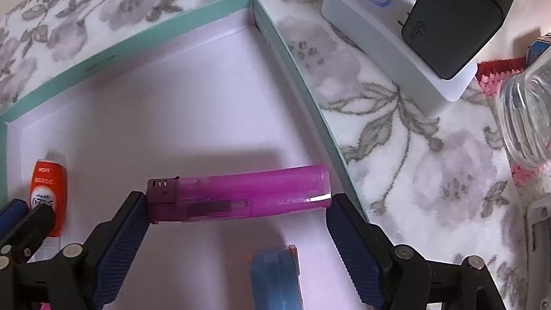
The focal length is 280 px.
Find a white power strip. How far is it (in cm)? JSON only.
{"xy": [374, 20], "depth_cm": 14.9}
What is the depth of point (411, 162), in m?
0.141
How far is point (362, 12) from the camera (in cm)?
15.2
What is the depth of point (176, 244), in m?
0.145
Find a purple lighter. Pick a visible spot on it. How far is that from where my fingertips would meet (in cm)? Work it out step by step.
Where the fingertips would meet: at (237, 196), depth ≈ 12.9 cm
Purple lighter: at (239, 195), depth ≈ 11.0 cm
Forward = object depth - fingertip depth = 11.0 - 12.9 = -1.9 cm
Right of the fingertips ≈ 0.1 cm
Down from the fingertips ≈ -0.6 cm
Distance = √(forward² + right² + down²) = √((-1.9)² + 0.1² + (-0.6)²) = 2.0 cm
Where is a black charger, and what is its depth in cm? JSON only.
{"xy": [454, 20], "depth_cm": 9.3}
